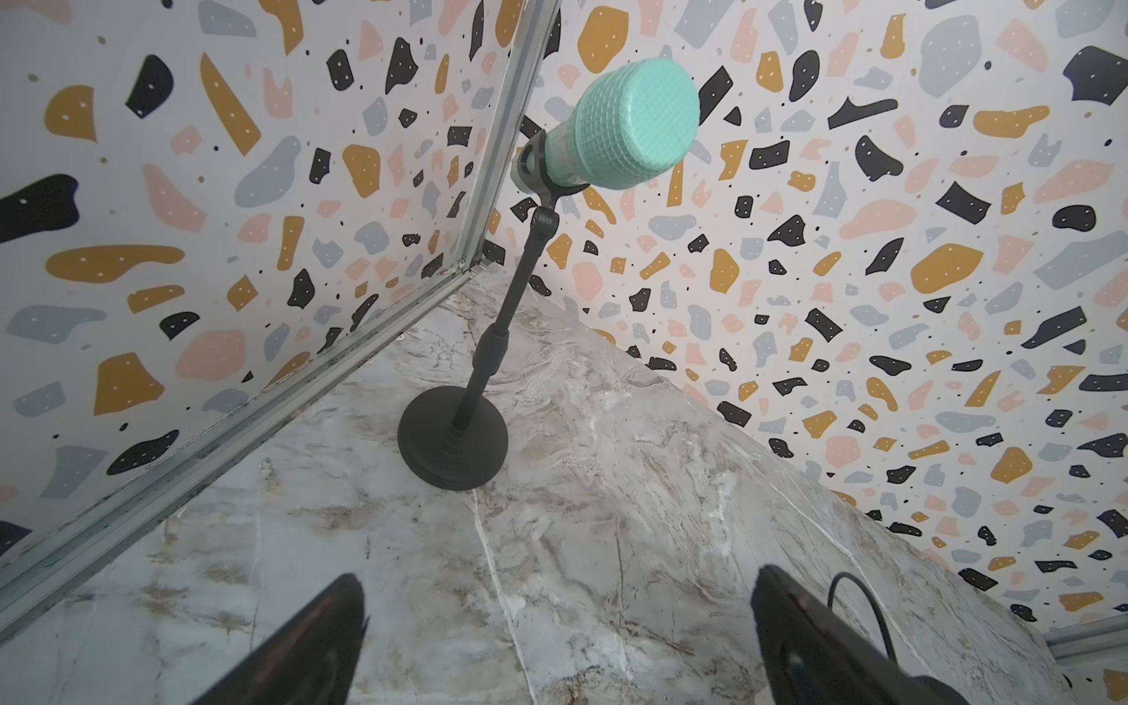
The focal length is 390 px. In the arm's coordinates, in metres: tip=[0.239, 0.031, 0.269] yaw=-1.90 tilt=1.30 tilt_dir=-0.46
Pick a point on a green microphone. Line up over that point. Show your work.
Green microphone: at (623, 122)
Spot straight below the gripper: below the image
Error right in the image ≈ -0.001 m
Error up in the image ≈ 0.136 m
Image right, in the arm's axes = (cos(yaw), sin(yaw)) = (cos(-1.90), sin(-1.90)) = (-0.323, -0.946)
Image up, in the arm's axes = (-sin(yaw), cos(yaw)) = (0.946, -0.323)
Move = error right * image right + error up * image up = -0.001 * (-0.323, -0.946) + 0.136 * (0.946, -0.323) = (0.129, -0.043) m
Goal = tip + move = (0.239, 0.031) + (0.129, -0.043) = (0.368, -0.012) m
Length of the move = sqrt(0.129^2 + (-0.043)^2) = 0.136 m
Lined up to begin with (within 0.02 m)? 0.136 >= 0.02, so no
